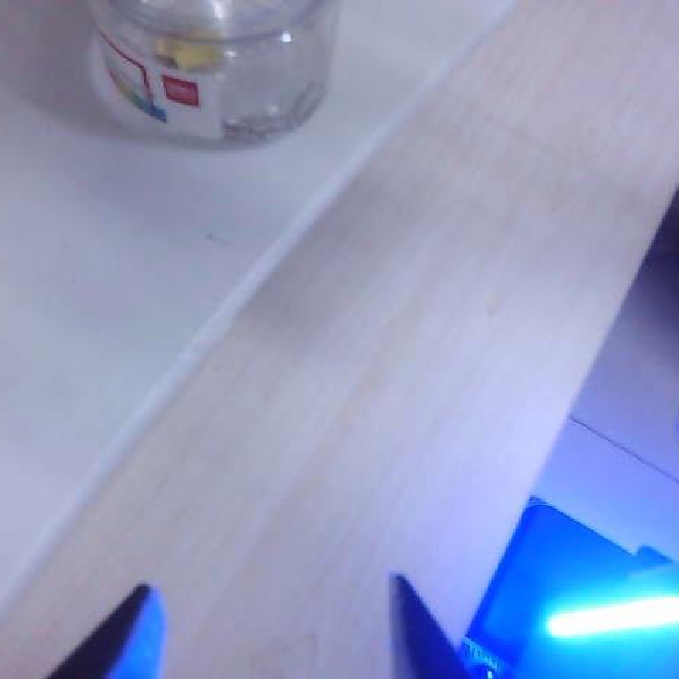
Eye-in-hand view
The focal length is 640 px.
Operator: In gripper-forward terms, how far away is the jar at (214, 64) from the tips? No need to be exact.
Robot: 20 cm
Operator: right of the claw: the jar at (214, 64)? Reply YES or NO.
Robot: NO
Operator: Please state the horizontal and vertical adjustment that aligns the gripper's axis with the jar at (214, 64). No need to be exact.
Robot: left 4 cm; up 5 cm
